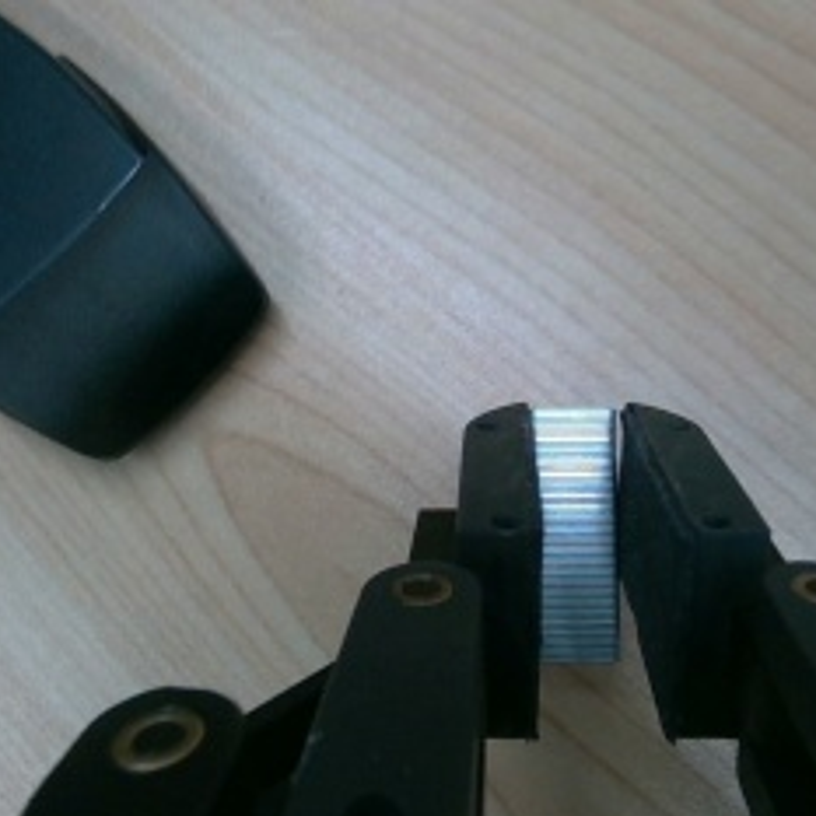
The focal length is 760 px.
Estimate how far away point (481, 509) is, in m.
0.08
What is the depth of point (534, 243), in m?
0.13
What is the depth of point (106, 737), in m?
0.06
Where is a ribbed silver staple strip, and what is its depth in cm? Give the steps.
Pixel: (576, 527)
Edge pixels: (576, 408), (576, 663)
Size in the image = 663 - 408 = 255 px
Physical size ≈ 3.4 cm
Distance = focal length * physical size / size in the image = 760 * 3.4 / 255 = 10.1 cm
